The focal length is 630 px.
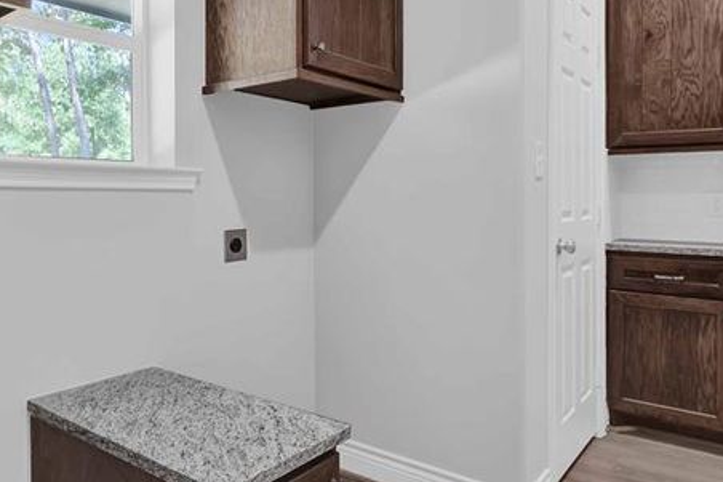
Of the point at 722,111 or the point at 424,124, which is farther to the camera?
the point at 722,111

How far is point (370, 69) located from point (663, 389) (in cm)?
216

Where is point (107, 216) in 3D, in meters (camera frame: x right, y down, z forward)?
(-0.78, -0.07, 1.83)

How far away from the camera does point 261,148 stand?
2.43 metres

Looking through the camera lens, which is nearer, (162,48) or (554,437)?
(162,48)

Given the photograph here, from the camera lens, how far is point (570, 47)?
2821 millimetres

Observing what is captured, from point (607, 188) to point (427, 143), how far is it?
4.86ft

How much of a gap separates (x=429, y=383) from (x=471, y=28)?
4.38ft

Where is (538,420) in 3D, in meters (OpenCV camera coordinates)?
(0.62, 0.65, 2.46)

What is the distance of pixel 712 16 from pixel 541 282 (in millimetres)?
1783

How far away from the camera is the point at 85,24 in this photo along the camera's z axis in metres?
1.89

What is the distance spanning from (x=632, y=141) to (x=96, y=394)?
288 centimetres

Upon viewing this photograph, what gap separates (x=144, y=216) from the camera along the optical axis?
1.95 meters

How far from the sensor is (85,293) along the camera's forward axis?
178 centimetres

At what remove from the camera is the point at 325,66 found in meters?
2.06

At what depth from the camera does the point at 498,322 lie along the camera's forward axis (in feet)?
7.72

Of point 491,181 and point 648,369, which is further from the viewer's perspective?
point 648,369

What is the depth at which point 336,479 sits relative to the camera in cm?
158

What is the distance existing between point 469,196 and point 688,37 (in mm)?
1723

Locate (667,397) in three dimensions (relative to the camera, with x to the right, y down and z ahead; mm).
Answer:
(1423, 739, 3297)

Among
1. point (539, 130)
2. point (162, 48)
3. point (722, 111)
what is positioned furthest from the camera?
point (722, 111)

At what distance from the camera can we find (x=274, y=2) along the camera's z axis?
1987 millimetres

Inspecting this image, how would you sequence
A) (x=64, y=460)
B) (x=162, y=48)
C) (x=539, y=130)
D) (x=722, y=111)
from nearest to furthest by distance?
(x=64, y=460) → (x=162, y=48) → (x=539, y=130) → (x=722, y=111)
